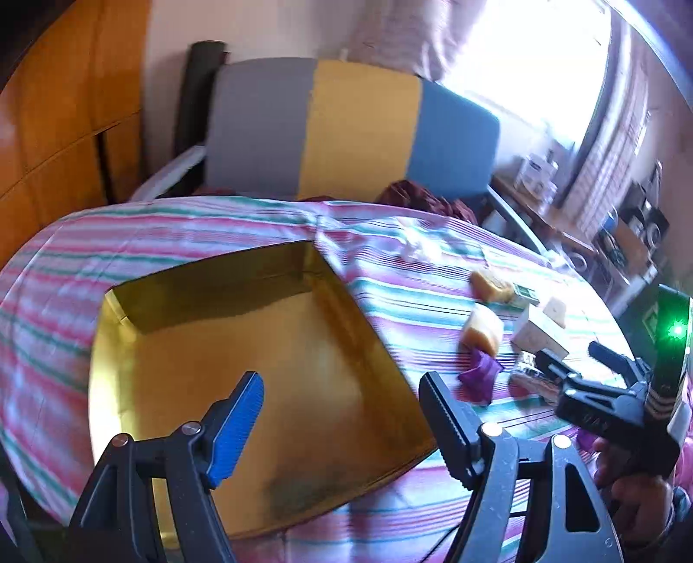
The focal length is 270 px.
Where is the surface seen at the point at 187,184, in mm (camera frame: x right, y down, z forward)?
(-568, -435, 799)

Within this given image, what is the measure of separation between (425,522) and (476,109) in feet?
3.895

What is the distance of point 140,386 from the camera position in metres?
0.211

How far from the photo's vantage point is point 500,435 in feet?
0.215

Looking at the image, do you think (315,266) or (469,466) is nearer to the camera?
(469,466)

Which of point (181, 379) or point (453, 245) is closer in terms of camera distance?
point (181, 379)

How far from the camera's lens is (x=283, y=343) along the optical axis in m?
0.280

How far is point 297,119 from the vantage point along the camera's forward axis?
0.748 meters

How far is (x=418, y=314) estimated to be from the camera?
34.7 centimetres

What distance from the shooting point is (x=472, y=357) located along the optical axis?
30.4cm

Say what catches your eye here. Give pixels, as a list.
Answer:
- shallow open cardboard box (269, 389)

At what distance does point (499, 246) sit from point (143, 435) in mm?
716

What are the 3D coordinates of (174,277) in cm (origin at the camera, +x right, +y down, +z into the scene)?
(-19.5, -2.9, 26.8)

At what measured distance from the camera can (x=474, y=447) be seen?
66mm

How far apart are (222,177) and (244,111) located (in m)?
0.267

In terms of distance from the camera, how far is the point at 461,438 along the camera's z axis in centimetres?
7.1

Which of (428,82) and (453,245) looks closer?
(453,245)

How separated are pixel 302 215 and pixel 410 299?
240 millimetres
